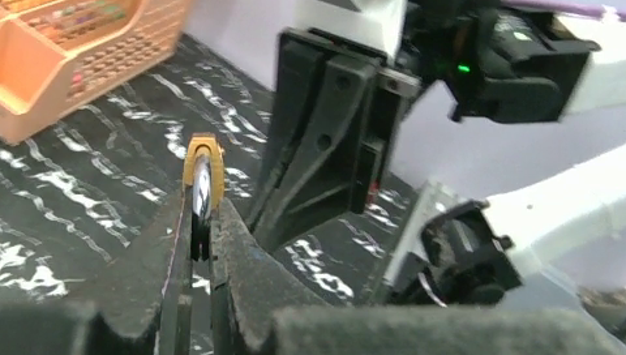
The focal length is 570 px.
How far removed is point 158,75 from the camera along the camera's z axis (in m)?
0.74

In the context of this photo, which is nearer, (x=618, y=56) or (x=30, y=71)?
(x=618, y=56)

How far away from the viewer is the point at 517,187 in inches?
32.95

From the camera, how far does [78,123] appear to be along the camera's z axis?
0.60m

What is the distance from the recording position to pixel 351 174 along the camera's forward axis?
329 millimetres

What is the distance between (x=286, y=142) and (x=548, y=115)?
0.635ft

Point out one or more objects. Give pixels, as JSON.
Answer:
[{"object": "small brass padlock", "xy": [204, 174]}]

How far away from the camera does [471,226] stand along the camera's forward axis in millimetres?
562

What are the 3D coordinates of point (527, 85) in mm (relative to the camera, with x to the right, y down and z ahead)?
(131, -58, 376)

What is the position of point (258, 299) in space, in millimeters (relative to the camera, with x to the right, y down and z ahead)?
(-8, 17, 80)

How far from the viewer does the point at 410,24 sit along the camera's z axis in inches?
13.71

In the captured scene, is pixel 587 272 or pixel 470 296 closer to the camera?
pixel 470 296

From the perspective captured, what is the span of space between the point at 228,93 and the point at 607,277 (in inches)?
22.52

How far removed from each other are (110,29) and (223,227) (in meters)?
0.72

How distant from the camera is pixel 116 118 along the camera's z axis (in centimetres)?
63.6

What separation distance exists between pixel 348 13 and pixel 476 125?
1.843 ft

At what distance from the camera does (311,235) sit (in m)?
0.66

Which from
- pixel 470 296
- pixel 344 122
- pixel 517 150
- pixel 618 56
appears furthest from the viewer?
pixel 517 150
